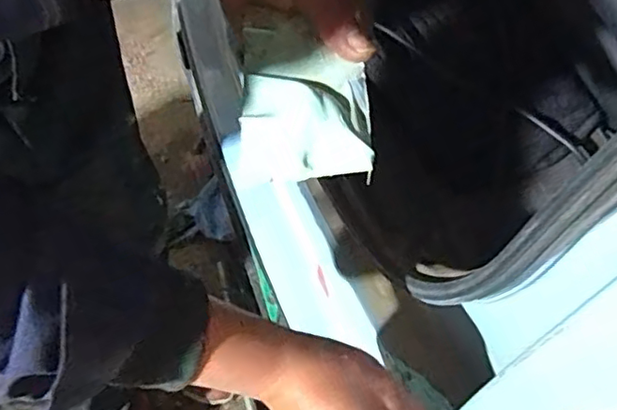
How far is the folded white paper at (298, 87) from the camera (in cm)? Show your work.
Edges: (282, 14), (282, 182)
True size ≈ 10.0 cm
Size in the image = 182 - 14 = 168 px
Focal length ≈ 590 px
Depth = focal length · true size / size in the image = 590 · 10.0 / 168 = 35.1 cm
